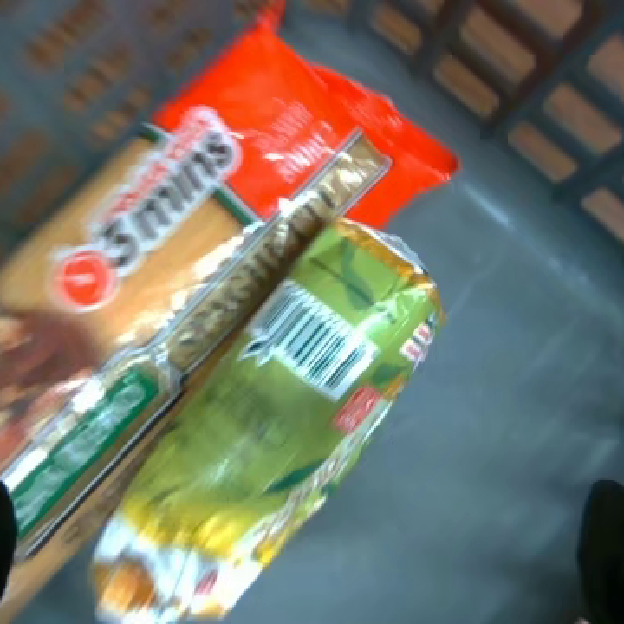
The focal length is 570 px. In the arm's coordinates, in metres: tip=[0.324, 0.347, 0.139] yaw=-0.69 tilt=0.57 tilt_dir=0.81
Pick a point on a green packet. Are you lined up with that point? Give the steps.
Green packet: pixel (248, 461)
Spot straight below the gripper: (273, 458)
Error right in the picture ≈ -0.007 m
Error up in the picture ≈ -0.001 m
Picture right, in the arm's axes = (cos(yaw), sin(yaw)) = (cos(-0.69), sin(-0.69)) = (0.771, -0.637)
Picture up, in the arm's axes = (-sin(yaw), cos(yaw)) = (0.637, 0.771)
Move = error right · picture right + error up · picture up = -0.007 · (0.771, -0.637) + (-0.001) · (0.637, 0.771) = (-0.006, 0.004) m
Target = tip + move = (0.324, 0.347) + (-0.006, 0.004) = (0.318, 0.351) m
Distance to move = √((-0.006)² + 0.004²) = 0.007 m
Lined up (within 0.02 m)? 0.007 < 0.02, so yes
